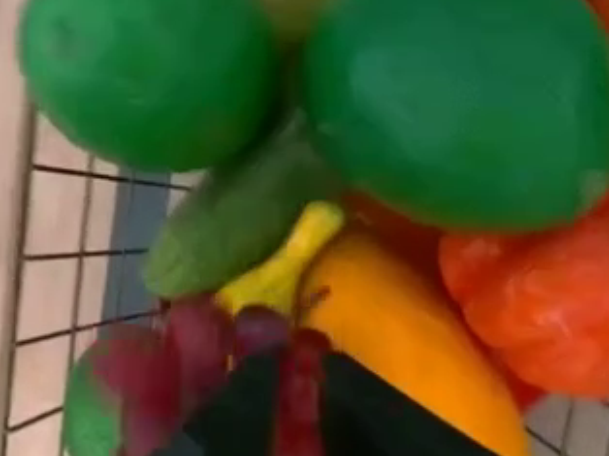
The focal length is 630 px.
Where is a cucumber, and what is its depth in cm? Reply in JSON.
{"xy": [229, 222], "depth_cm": 20.1}
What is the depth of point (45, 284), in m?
0.33
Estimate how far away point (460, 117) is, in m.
0.13
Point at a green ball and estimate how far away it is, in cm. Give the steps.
Position in the image: (148, 57)
Edges: (18, 49), (276, 49)
Span in the image = 276 − 18 = 258 px
Actual span ≈ 6.8 cm
Distance = focal length × actual span ÷ span in the image = 630 × 6.8 ÷ 258 = 16.6 cm
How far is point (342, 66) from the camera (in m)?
0.14
